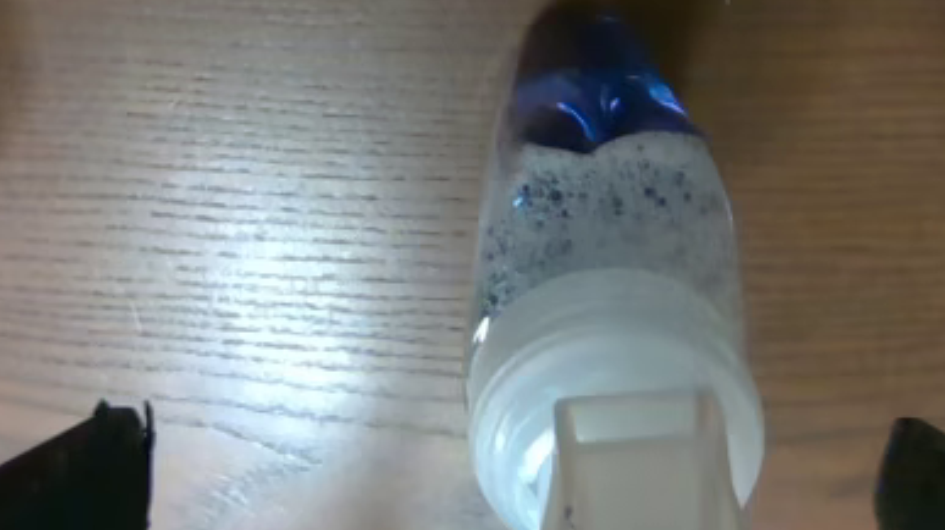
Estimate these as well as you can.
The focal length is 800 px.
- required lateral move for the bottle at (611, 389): right
